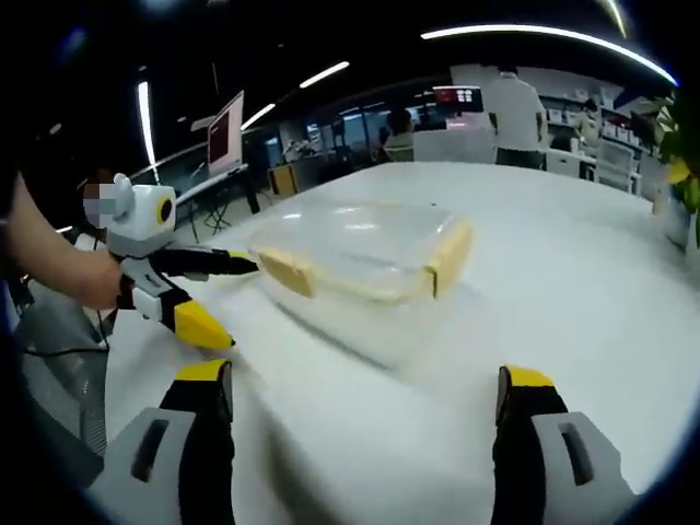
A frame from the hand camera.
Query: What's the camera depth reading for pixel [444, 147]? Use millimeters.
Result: Approximately 1090 millimetres.
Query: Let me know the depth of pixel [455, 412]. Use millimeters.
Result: Maybe 104 millimetres.
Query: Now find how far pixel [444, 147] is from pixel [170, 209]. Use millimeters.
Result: 1281 millimetres or so.
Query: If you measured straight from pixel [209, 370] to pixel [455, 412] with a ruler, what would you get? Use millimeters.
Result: roughly 131 millimetres
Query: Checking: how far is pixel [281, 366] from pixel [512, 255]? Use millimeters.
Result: My estimate is 254 millimetres.
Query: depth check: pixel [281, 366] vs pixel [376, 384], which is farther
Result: Pixel [281, 366] sits farther back.
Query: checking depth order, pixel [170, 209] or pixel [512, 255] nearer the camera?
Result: Pixel [170, 209] is closest.
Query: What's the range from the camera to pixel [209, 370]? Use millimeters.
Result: It's 84 millimetres away.
